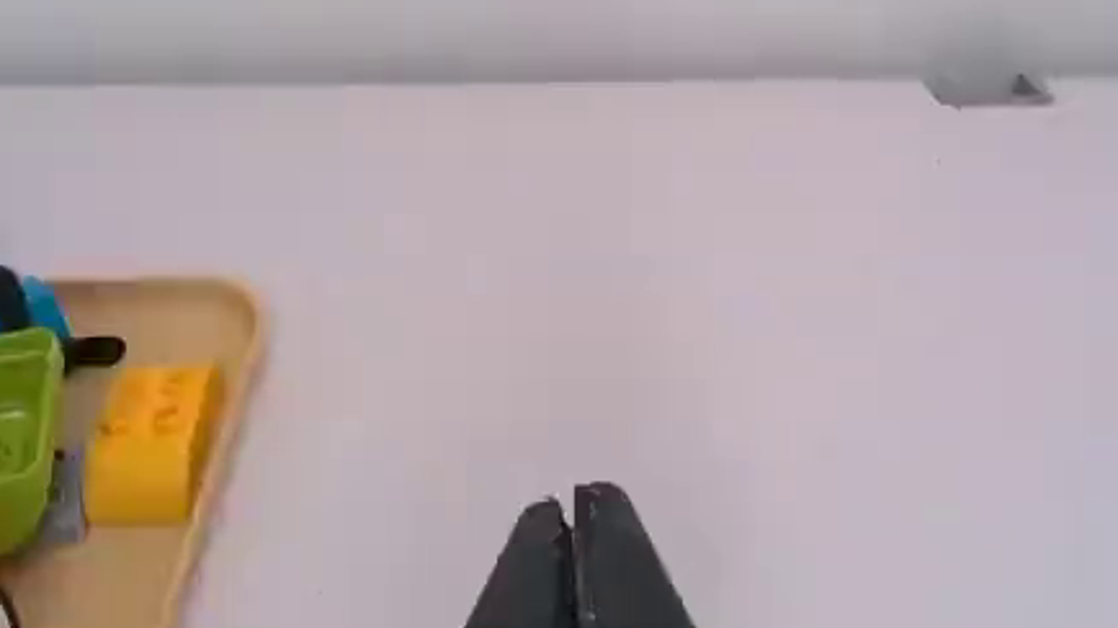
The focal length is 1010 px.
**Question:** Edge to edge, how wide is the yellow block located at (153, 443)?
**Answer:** About 0.036m.

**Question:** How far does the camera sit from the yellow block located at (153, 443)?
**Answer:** About 0.315m.

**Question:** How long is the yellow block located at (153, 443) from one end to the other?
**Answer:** About 0.052m.

